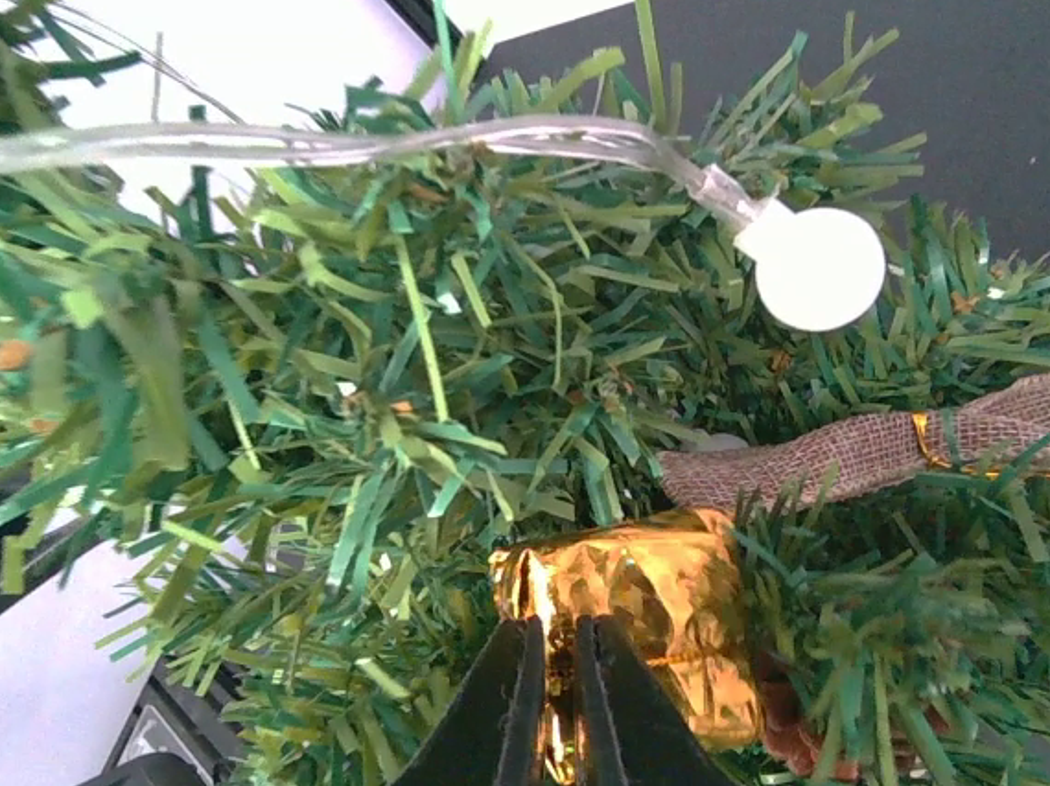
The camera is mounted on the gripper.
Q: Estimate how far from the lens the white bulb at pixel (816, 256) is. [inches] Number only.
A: 3.5
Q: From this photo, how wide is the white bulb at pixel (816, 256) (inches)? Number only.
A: 0.6
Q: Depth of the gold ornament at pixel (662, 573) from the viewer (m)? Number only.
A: 0.104
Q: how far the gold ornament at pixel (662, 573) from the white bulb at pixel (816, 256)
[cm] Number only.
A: 4.8
